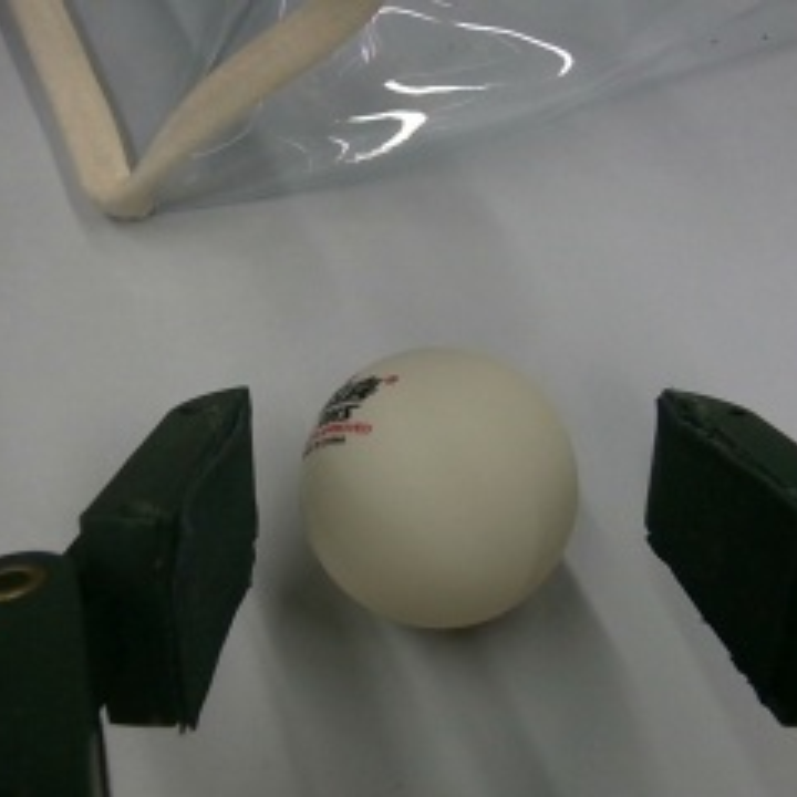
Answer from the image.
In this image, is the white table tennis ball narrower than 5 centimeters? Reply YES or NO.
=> YES
